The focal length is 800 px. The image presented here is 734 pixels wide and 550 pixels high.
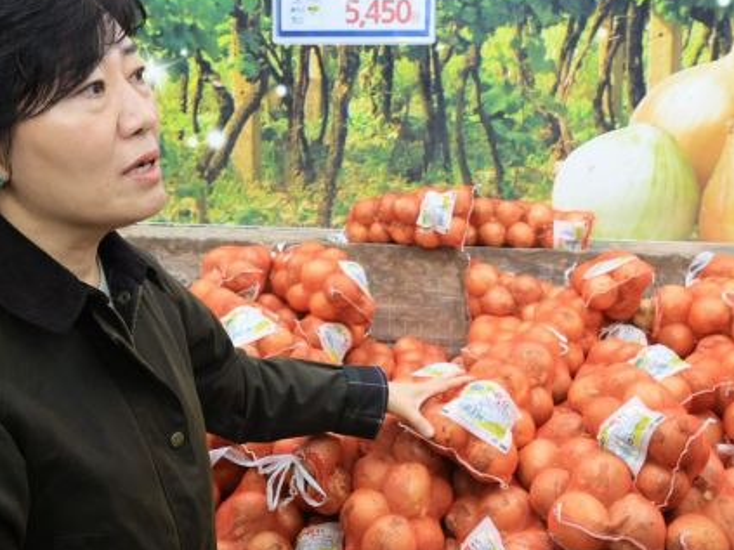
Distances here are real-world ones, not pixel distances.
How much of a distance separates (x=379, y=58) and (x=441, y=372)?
7.38ft

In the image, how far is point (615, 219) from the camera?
3.51 m

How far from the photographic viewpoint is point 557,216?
115 inches

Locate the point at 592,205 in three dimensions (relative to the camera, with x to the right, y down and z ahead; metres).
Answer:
(1.01, -0.31, 3.52)

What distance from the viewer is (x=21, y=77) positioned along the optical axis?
1.04 m

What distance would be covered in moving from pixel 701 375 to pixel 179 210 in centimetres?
282

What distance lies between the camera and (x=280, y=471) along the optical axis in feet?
5.43

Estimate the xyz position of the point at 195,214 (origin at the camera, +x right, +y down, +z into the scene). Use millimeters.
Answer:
(-859, -308, 4011)

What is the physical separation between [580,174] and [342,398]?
2.29m

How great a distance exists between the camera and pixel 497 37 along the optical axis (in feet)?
11.5

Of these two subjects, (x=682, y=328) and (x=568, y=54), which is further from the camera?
(x=568, y=54)

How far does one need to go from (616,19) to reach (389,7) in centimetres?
106

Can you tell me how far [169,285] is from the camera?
1.52 metres

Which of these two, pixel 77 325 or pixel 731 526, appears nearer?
pixel 77 325

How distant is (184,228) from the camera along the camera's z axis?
10.5 feet

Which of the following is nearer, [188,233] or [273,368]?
[273,368]

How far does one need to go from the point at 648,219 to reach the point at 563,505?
2407 millimetres

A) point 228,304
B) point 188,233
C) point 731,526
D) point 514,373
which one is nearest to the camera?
point 731,526

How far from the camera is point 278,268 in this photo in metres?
2.46

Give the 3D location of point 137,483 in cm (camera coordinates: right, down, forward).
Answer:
(-32, 29, 114)

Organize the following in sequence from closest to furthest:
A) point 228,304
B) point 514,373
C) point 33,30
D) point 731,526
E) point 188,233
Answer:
point 33,30 → point 731,526 → point 514,373 → point 228,304 → point 188,233

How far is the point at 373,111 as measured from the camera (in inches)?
146

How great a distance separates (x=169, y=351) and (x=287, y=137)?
8.61 ft
